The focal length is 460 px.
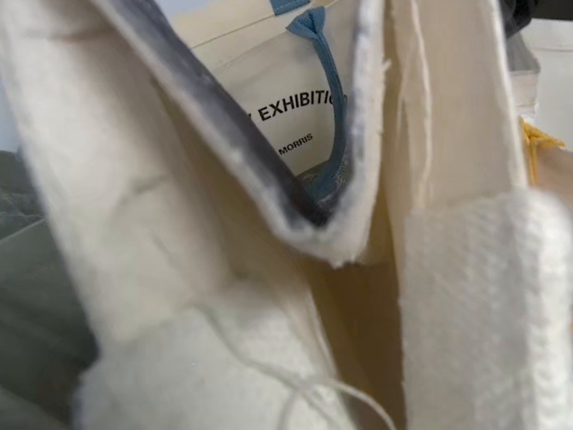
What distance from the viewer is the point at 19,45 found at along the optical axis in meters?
0.065

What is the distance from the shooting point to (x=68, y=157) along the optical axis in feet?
0.216

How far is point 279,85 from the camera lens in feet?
1.443

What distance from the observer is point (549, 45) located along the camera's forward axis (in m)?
0.319

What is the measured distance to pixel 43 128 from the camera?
65 mm

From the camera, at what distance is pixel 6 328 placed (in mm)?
296

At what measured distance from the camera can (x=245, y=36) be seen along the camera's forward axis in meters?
0.506

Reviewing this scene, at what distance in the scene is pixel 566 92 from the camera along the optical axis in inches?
13.21
